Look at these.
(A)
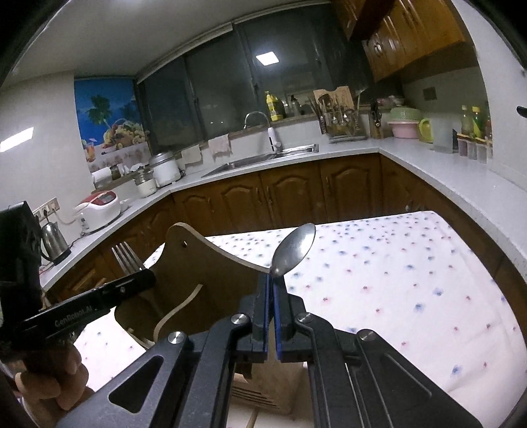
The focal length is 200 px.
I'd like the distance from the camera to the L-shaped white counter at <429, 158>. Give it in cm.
57.3 cm
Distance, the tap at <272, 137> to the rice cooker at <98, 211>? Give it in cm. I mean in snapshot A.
129.6 cm
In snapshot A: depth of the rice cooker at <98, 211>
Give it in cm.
86.7 cm
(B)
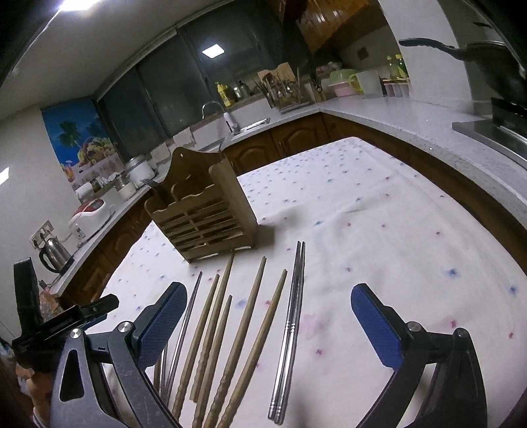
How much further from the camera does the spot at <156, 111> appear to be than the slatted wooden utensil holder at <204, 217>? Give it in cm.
142.3 cm
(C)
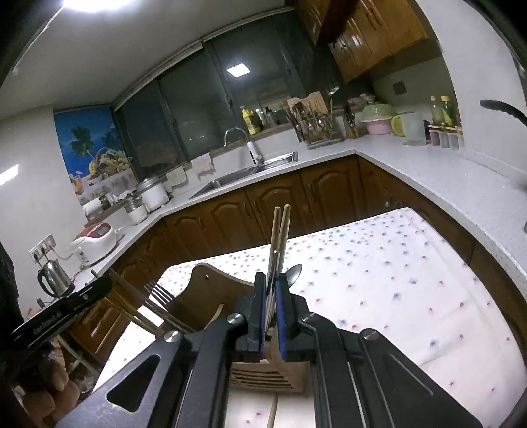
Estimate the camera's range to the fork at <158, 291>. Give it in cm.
22.4 cm
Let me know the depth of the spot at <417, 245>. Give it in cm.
32.4 cm
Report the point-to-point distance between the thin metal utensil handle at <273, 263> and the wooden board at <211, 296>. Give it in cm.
11.6 cm
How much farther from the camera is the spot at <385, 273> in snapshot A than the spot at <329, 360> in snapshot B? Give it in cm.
13.3 cm
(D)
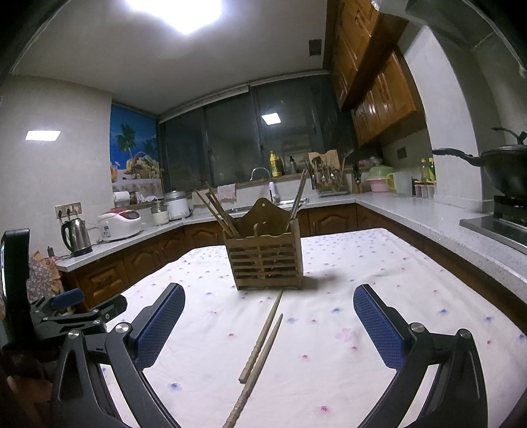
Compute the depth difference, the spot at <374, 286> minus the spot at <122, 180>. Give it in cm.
-138.1 cm
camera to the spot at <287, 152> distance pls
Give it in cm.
206.2 cm
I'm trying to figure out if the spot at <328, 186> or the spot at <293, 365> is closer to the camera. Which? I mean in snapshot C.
The spot at <293, 365>
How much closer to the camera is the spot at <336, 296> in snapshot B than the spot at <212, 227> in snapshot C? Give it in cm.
120.6 cm
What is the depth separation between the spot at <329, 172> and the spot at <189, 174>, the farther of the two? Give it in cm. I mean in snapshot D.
67.1 cm
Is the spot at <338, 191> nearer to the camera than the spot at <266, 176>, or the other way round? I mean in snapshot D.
The spot at <338, 191>
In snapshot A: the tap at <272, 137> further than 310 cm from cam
Nope
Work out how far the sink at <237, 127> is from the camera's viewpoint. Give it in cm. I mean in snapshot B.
162.5 cm
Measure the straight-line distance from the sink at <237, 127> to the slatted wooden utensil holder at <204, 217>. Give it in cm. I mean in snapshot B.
159.2 cm
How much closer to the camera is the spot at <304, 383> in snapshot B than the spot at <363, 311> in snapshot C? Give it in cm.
13.9 cm
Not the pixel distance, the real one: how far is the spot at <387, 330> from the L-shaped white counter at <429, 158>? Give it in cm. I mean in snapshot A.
73.2 cm
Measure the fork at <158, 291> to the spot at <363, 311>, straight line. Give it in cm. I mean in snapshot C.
29.6 cm
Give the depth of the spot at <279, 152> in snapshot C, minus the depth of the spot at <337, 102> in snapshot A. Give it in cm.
44.5 cm
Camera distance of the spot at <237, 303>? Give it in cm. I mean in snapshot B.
23.7 cm
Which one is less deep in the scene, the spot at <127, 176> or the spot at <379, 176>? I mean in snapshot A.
The spot at <379, 176>
